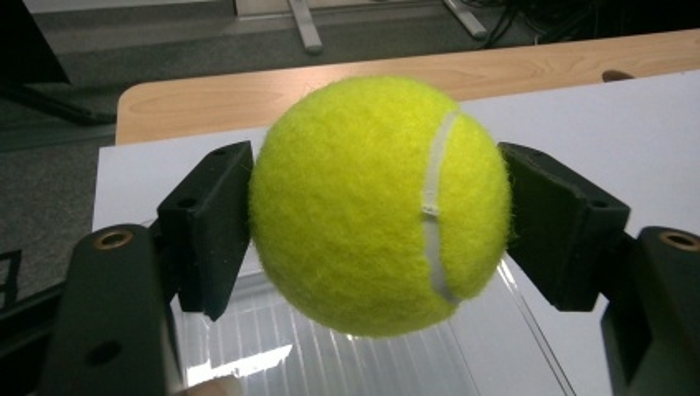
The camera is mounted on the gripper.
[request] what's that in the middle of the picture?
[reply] it's a fuzzy yellow-green tennis ball with a pale curved seam.
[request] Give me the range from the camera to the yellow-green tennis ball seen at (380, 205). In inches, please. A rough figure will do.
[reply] 3
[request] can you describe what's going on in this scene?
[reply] a black two-fingered gripper has a tennis ball between its jaws, above a clear ridged plastic item on a white surface. a light wood edge runs behind it, with a grey floor, some metal legs and dark cables in the background.
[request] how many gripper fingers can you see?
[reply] there are two, one on each side.
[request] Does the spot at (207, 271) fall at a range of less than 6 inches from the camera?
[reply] Yes
